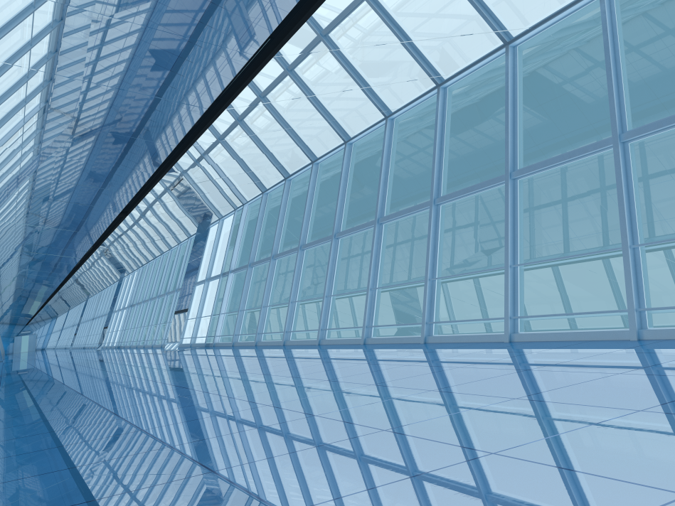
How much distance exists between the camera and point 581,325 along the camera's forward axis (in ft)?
160

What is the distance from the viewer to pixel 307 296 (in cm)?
3602

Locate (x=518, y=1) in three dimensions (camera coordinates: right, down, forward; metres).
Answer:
(2.43, -3.24, 7.44)

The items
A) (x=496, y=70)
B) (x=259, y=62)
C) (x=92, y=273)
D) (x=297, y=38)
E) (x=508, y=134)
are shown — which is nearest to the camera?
(x=297, y=38)

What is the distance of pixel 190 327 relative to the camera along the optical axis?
2136 cm

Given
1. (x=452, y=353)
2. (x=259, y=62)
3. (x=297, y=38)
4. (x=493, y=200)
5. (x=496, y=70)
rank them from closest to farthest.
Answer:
(x=297, y=38), (x=259, y=62), (x=452, y=353), (x=493, y=200), (x=496, y=70)

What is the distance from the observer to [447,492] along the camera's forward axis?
8.68 feet

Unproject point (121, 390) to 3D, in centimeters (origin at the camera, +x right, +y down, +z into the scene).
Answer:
(-288, 174, 902)

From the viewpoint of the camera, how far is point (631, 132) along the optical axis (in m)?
7.27

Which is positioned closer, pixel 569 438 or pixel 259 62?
pixel 569 438

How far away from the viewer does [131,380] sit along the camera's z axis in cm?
1063

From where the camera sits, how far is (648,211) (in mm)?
52243

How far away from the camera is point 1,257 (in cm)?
2544

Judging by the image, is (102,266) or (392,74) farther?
(102,266)

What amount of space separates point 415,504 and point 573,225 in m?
51.1

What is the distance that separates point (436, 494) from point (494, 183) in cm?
745

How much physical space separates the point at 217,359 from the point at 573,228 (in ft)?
139

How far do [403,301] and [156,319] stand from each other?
21682 mm

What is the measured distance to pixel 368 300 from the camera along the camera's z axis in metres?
12.4

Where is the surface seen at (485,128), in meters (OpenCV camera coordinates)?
(12.08, -9.82, 48.50)

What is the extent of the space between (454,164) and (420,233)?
23.9ft

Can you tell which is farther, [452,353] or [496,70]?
[496,70]

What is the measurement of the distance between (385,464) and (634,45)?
60171mm
